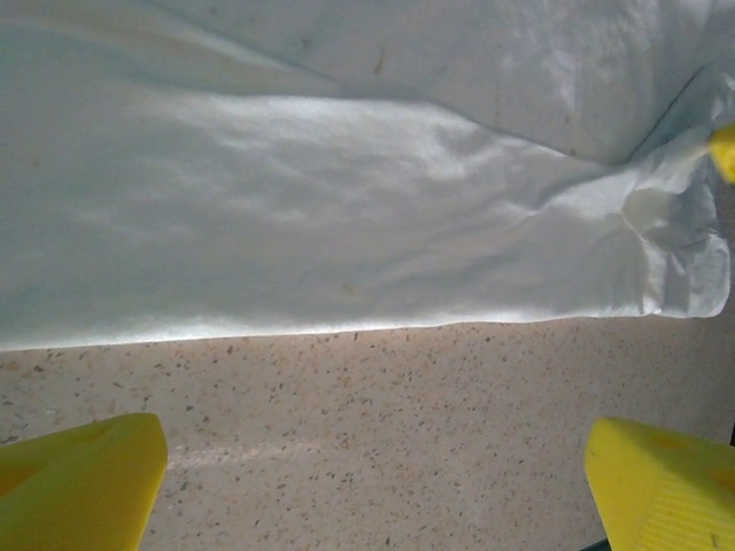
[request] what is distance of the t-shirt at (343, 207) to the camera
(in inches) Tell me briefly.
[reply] Somewhere near 8.6 inches.
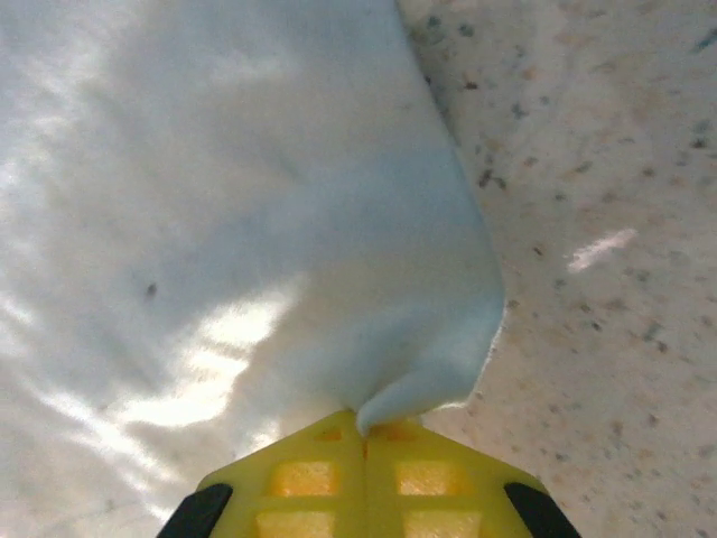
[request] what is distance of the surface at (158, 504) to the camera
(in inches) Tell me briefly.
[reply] Somewhere near 5.1 inches.
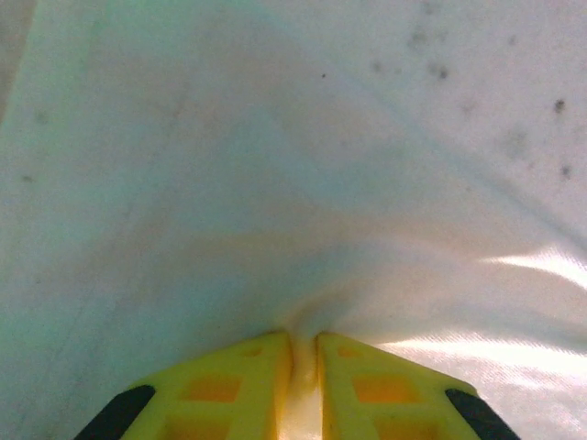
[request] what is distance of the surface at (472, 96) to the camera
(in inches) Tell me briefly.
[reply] Somewhere near 3.0 inches.
